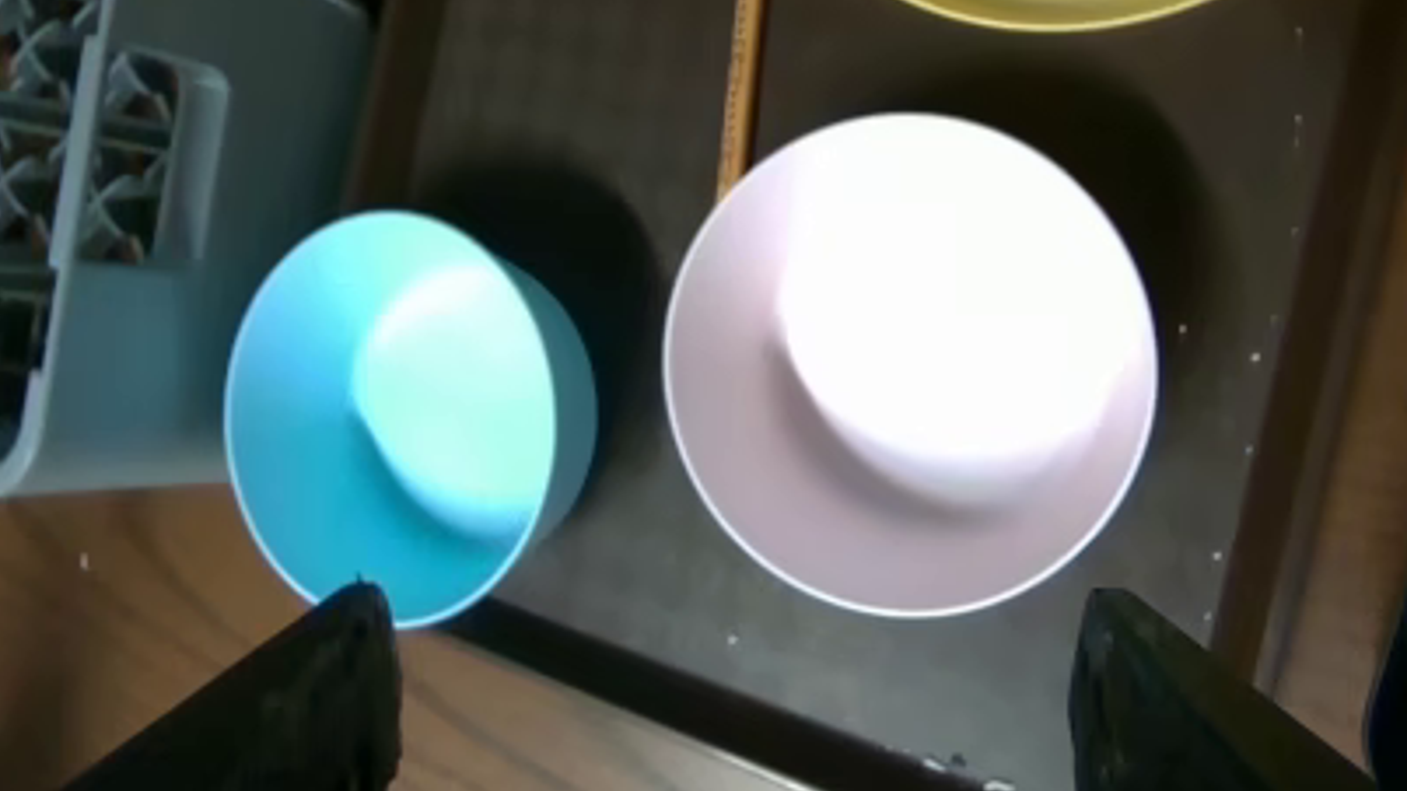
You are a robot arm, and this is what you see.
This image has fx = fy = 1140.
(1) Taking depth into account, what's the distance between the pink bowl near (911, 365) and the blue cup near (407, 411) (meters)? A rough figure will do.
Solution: 0.17
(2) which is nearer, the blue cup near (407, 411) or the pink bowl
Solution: pink bowl
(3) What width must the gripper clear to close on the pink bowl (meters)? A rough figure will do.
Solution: 0.12
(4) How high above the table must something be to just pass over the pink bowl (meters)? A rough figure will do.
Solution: 0.04
